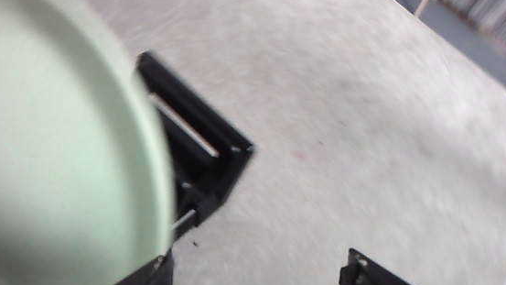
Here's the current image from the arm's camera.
Measured along the approach axis, the fingertips are short of the green plate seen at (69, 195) by 8.5 centimetres.
The lateral shift required before the jaws line up with the green plate is 9.9 centimetres to the left.
